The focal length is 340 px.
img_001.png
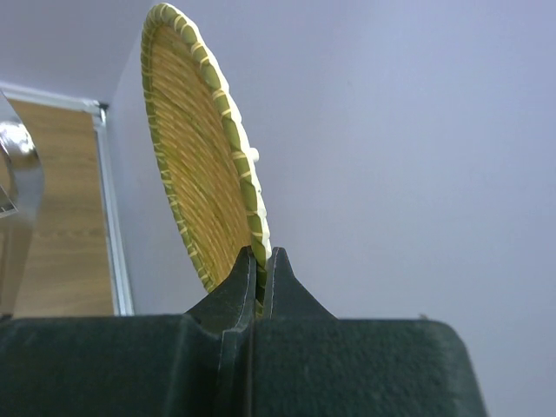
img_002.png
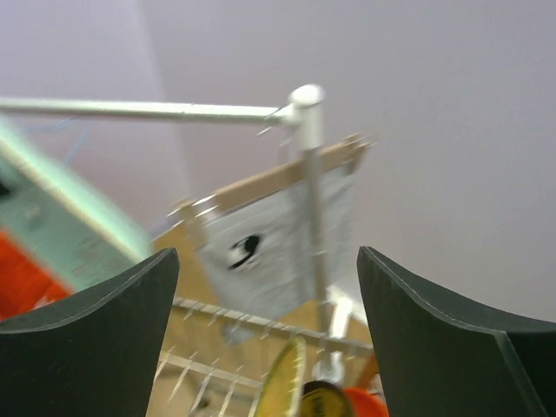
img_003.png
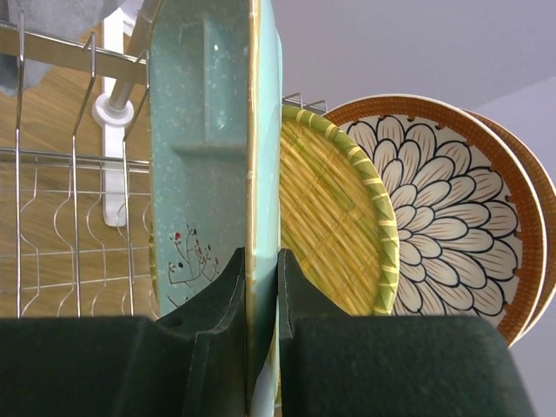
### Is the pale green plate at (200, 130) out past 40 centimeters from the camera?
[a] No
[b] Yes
a

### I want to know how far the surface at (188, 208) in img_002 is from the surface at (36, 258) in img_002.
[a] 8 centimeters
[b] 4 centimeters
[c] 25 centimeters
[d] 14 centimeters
d

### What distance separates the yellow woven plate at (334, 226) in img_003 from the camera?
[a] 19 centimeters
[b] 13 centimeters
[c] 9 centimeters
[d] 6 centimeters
a

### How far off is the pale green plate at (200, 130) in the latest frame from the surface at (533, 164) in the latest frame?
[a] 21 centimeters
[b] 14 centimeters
a

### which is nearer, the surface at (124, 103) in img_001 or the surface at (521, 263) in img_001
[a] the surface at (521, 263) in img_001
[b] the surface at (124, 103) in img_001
a

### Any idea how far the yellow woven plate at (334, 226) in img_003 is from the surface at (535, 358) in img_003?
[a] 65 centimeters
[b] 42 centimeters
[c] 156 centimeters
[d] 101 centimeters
b

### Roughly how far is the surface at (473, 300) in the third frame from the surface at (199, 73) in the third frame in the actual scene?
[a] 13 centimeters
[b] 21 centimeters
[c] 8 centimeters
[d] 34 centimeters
b

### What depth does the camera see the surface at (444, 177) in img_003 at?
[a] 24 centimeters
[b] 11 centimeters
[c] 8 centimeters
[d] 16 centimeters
a

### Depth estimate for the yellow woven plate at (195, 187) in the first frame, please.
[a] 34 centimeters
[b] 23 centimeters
b

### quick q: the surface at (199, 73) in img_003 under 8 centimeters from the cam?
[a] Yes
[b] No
b

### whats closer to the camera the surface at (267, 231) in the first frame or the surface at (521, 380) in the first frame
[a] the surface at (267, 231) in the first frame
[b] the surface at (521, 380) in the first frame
a

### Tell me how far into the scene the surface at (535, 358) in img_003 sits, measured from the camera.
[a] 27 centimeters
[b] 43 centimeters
b

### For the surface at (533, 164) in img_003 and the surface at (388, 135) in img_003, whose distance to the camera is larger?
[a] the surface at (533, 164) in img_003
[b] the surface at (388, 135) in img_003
b

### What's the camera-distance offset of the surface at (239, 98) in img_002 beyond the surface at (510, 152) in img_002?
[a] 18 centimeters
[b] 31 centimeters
b

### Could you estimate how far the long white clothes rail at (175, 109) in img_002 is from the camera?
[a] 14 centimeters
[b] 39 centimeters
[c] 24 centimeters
b

